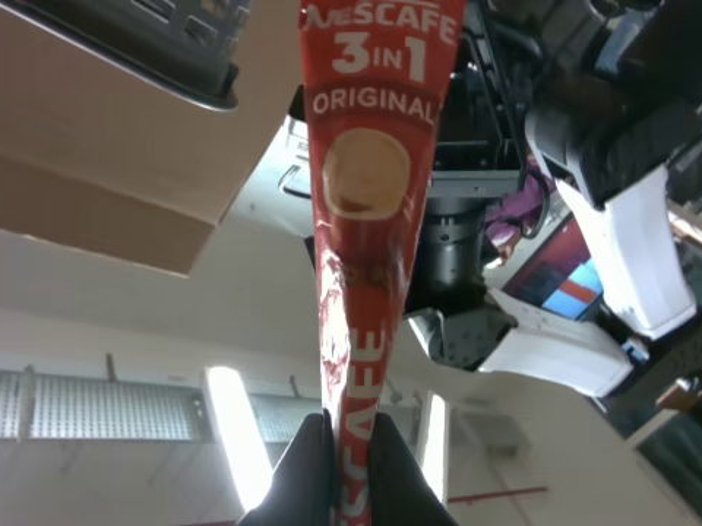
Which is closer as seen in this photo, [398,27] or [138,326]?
[398,27]

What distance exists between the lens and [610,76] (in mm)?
323

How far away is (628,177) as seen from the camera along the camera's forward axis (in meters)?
0.315

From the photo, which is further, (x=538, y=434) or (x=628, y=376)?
(x=538, y=434)

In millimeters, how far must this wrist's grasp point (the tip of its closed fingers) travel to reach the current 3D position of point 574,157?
280

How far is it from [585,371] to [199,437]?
2.112 m

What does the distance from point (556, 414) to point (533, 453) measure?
0.519 meters

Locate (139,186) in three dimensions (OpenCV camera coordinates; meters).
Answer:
(-0.378, -0.138, 0.846)

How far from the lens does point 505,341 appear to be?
1.245 ft

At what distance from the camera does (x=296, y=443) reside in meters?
0.077

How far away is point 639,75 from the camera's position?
309 millimetres

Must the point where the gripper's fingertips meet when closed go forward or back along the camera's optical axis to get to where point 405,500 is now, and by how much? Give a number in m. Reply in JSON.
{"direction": "back", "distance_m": 0.034}

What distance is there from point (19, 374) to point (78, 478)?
0.515 meters

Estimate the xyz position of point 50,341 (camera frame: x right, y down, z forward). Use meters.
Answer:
(-1.403, 0.365, 2.199)

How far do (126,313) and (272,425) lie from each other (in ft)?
3.194

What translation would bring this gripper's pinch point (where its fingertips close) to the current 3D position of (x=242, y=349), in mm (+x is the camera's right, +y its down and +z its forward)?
(-619, 461, 2609)

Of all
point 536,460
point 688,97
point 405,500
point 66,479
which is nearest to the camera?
point 405,500

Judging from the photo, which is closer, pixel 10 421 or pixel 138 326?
pixel 10 421

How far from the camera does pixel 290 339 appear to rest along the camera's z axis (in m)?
2.931

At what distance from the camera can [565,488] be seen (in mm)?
3170

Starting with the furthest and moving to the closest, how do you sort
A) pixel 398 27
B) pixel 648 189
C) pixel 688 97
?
pixel 648 189
pixel 688 97
pixel 398 27

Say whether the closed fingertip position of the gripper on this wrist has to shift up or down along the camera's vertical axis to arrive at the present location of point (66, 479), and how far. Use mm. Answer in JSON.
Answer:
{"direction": "down", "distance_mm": 829}

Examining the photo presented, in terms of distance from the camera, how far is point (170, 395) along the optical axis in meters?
2.286

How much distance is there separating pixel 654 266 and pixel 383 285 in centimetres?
38.6

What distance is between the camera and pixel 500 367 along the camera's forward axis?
15.56 inches

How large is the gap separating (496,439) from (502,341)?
3136mm

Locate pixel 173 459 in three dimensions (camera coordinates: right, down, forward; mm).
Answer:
(-787, 872, 2094)
